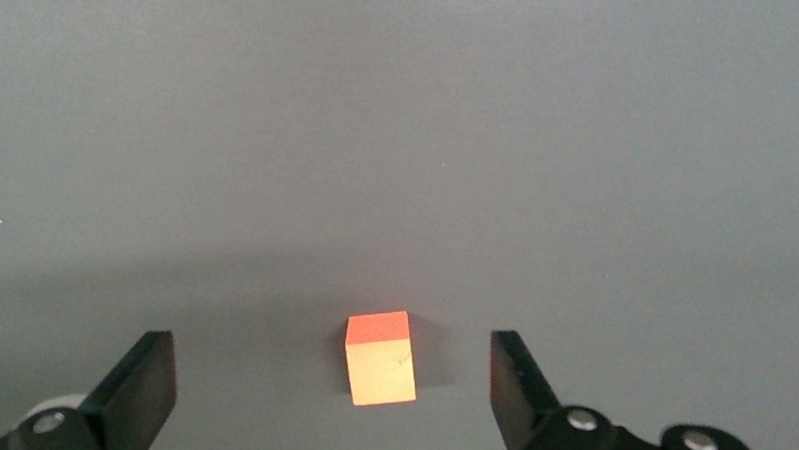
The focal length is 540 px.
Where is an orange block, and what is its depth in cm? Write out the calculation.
Location: (376, 344)
Opposite edges: (374, 314), (384, 402)
Apparent size = √((384 − 374)² + (402 − 314)²) = 89 px
Actual size ≈ 8.4 cm
Depth = focal length × actual size ÷ apparent size = 540 × 8.4 ÷ 89 = 51.0 cm
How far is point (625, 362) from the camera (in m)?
0.556
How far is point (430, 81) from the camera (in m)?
0.521
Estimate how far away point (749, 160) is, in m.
0.519
